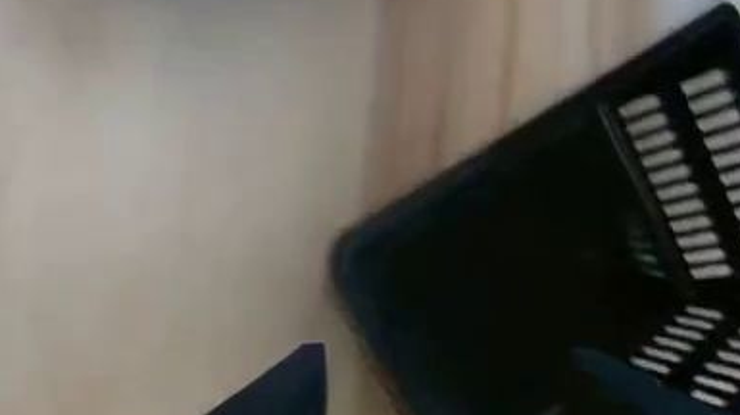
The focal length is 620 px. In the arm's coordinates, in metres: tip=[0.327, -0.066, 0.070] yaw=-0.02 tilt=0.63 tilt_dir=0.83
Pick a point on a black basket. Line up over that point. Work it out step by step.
Black basket: at (616, 237)
Going straight down, the gripper lands at: (373, 354)
Gap right in the picture ≈ 0.125 m
Gap up in the picture ≈ 0.041 m
Picture right, in the arm's axes = (cos(yaw), sin(yaw)) = (cos(-0.02), sin(-0.02)) = (1.000, -0.020)
Picture up, in the arm's axes = (-sin(yaw), cos(yaw)) = (0.020, 1.000)
Move = gap right * picture right + gap up * picture up = 0.125 * (1.000, -0.020) + 0.041 * (0.020, 1.000) = (0.126, 0.038) m
Goal = tip + move = (0.327, -0.066) + (0.126, 0.038) = (0.453, -0.028) m
Length of the move = sqrt(0.126^2 + 0.038^2) = 0.132 m
Lined up already (within 0.02 m)? 0.132 >= 0.02, so no
